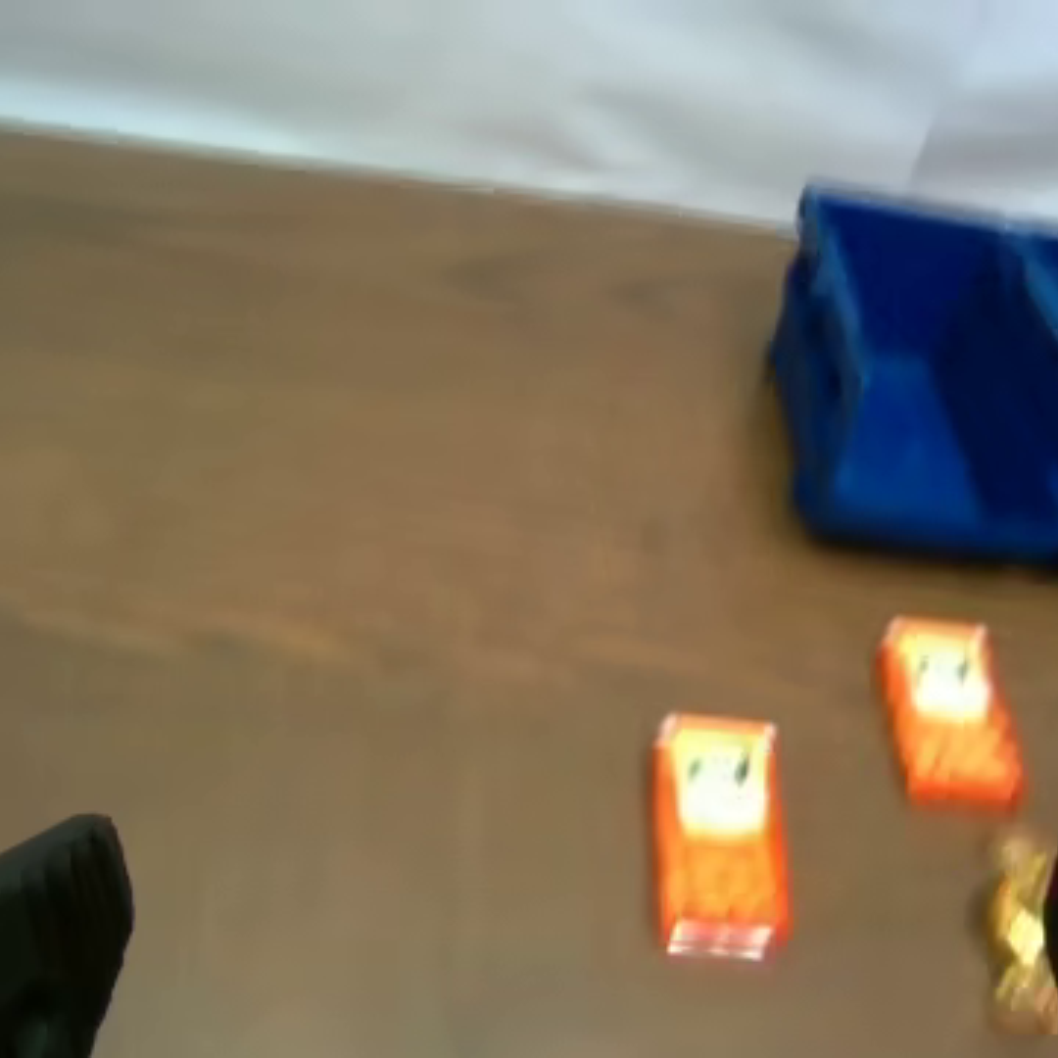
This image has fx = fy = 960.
**Question:** Let's figure out how wide the orange pack @ (715,753) is.
**Answer:** Roughly 3.8 cm.

**Question:** How long is the orange pack @ (715,753), measured along its longest visible side?
**Answer:** Roughly 7.1 cm at its longest.

